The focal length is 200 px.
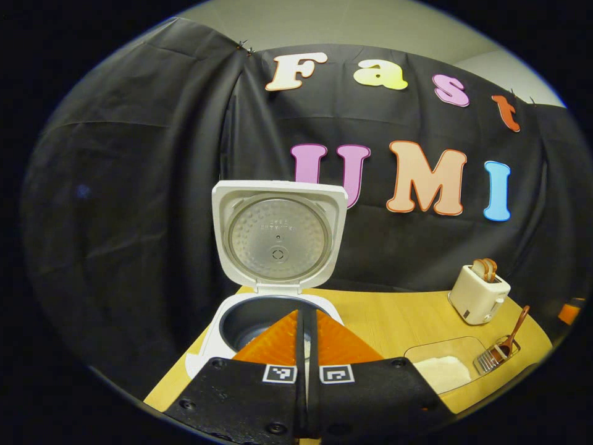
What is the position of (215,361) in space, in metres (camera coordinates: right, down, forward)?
(-0.039, 0.072, 0.063)

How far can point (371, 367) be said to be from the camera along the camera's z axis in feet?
0.194

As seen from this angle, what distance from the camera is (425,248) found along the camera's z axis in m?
0.647

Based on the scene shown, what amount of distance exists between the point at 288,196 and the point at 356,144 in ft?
1.578

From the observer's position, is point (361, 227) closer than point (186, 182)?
No

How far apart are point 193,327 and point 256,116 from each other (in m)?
1.011

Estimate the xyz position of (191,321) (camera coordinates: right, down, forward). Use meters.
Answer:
(-0.425, 0.436, 0.608)

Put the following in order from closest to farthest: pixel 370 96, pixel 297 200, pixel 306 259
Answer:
pixel 297 200 < pixel 306 259 < pixel 370 96

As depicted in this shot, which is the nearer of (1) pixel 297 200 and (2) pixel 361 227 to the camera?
(1) pixel 297 200

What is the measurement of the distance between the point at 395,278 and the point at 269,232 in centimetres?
63.3

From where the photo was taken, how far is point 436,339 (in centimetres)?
34.1

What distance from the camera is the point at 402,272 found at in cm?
69.3

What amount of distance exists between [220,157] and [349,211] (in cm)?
55.7

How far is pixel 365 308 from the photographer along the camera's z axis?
0.537 m

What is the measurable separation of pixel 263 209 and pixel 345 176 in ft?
1.495

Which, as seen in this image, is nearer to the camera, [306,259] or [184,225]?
[306,259]

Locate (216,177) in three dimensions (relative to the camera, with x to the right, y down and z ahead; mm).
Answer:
(-316, -200, 714)

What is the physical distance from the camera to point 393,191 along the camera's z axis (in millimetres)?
633

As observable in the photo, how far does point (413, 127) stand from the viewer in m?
0.549

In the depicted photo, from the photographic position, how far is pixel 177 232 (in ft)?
1.915

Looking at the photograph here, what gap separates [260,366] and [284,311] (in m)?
0.333

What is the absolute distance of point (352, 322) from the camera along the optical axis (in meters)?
0.470

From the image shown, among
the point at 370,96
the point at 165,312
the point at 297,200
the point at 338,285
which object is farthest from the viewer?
the point at 338,285
